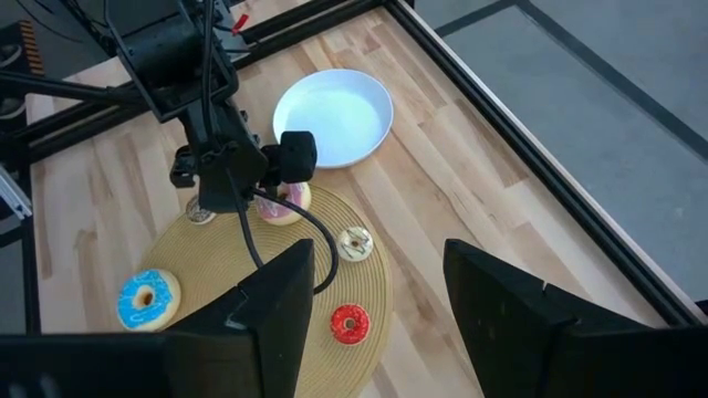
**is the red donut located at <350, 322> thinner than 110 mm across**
Yes

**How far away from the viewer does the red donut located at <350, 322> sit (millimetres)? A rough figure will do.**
444 mm

